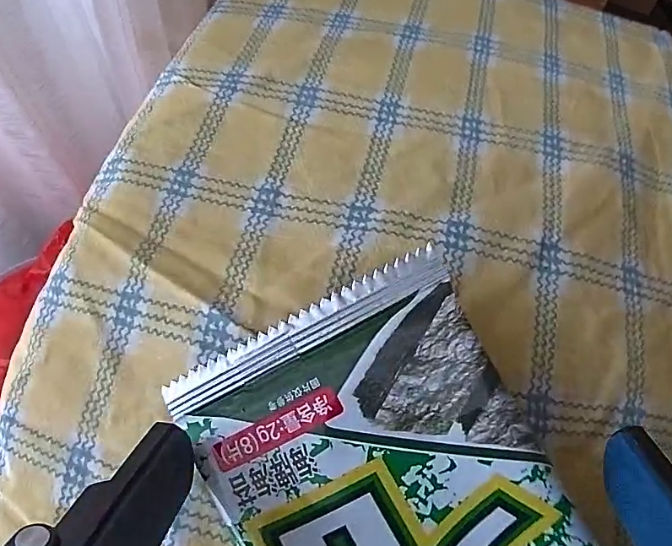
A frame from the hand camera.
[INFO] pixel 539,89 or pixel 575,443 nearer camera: Pixel 575,443.
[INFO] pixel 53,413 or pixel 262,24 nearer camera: Pixel 53,413.
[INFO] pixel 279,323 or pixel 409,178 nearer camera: Pixel 279,323.
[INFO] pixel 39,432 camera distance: 125 mm.
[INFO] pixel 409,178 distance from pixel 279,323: 66 mm.
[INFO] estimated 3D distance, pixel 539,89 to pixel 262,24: 114 mm.
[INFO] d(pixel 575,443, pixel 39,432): 147 mm.
